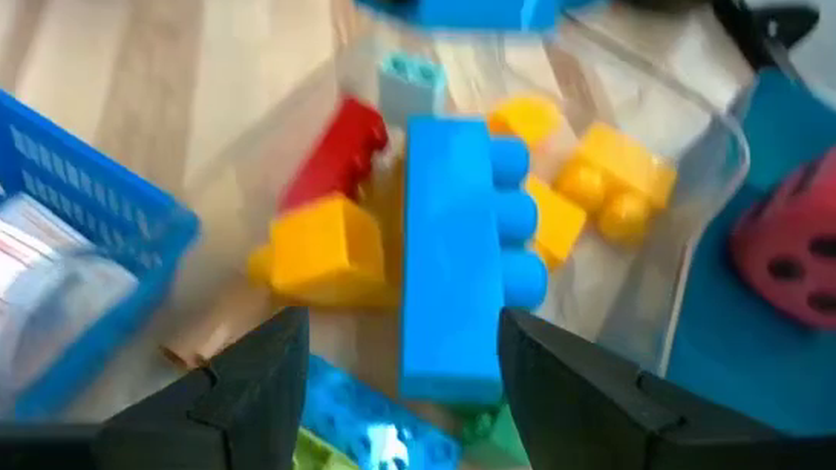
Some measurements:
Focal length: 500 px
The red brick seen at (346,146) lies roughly 13.9 cm from the fingertips.
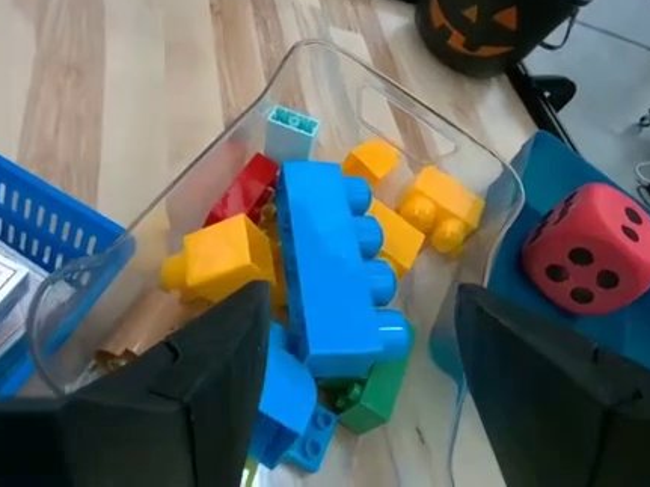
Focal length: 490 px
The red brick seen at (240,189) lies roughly 20.3 cm from the fingertips.
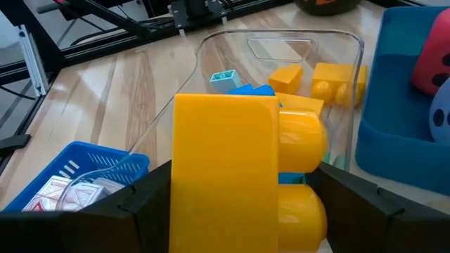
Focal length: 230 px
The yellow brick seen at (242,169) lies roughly 3.5 cm from the fingertips.
